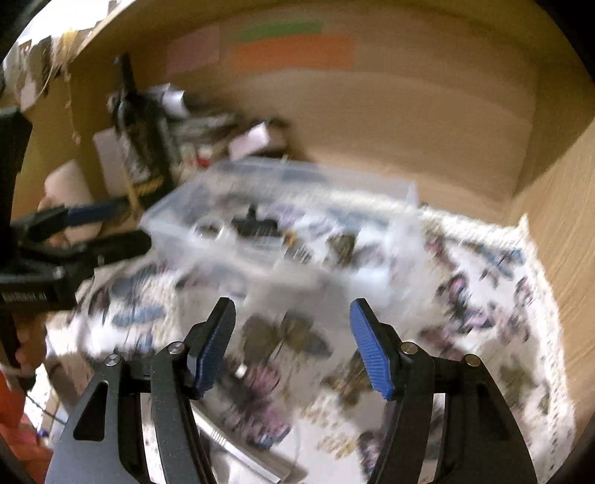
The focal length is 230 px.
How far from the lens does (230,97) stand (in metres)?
0.353

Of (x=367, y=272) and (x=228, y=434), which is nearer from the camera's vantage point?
(x=228, y=434)

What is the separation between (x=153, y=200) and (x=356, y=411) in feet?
1.286

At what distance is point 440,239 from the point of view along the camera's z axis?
0.264 metres

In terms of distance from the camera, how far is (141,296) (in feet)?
0.704

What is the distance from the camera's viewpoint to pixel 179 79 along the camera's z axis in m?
0.347

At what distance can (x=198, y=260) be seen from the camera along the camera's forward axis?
0.744 feet

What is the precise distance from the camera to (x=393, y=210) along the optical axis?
0.308 m

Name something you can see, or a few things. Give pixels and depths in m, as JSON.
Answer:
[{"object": "box", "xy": [398, 207], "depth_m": 0.309}]

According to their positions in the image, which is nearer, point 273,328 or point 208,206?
point 273,328

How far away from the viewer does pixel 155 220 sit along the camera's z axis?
0.638 ft

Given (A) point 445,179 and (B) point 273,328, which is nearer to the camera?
(B) point 273,328

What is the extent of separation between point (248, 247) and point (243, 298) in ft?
0.171

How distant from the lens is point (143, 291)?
0.220 metres

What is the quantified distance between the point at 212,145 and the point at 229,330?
312 millimetres

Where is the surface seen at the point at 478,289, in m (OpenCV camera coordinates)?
(0.217, 0.048, 0.198)

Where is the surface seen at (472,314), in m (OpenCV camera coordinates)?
(0.187, 0.070, 0.177)

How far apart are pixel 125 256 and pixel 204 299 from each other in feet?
0.370
